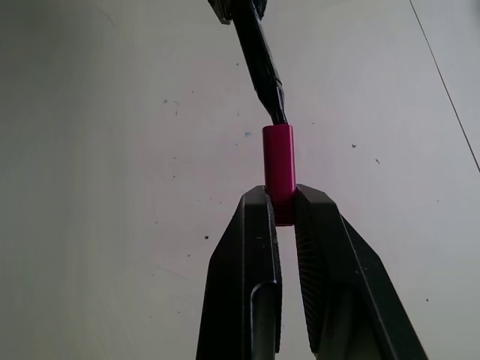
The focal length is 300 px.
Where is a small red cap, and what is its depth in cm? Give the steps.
Position in the image: (278, 171)
Opposite edges: (277, 124), (282, 225)
Apparent size = √((282 − 277)² + (225 − 124)²) = 101 px
True size ≈ 3.4 cm
Depth = focal length × true size ÷ apparent size = 300 × 3.4 ÷ 101 = 10.1 cm
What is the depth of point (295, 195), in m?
0.098
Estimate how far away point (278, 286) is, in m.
0.060
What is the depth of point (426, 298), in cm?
18.5
